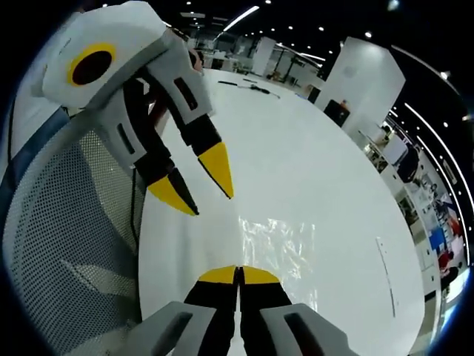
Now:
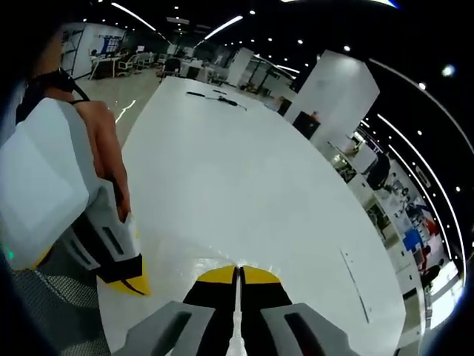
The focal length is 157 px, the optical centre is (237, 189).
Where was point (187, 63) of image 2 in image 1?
[210, 55]
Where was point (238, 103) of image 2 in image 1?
[271, 91]
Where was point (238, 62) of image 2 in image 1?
[262, 52]
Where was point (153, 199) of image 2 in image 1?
[200, 184]
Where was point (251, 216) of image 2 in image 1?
[297, 201]
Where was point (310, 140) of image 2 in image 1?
[342, 129]
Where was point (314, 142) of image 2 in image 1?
[346, 131]
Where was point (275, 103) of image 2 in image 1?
[303, 91]
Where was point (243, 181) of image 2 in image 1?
[287, 167]
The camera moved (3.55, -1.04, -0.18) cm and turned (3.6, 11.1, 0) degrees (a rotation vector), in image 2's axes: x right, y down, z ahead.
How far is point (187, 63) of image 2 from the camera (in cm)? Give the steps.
Match in image 1: (210, 55)
Lens distortion: too large to triangulate
Estimated depth ≈ 327.1 cm
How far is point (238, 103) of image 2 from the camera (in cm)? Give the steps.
Match in image 1: (271, 91)
Lens distortion: too large to triangulate
Estimated depth ≈ 103.9 cm
